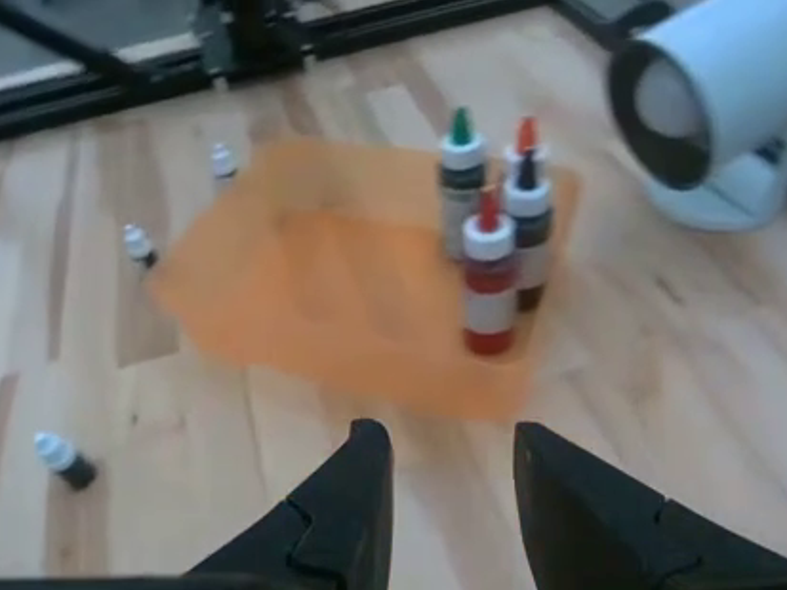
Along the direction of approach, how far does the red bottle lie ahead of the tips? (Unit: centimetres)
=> 25.3
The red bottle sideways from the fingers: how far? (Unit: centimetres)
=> 4.6 right
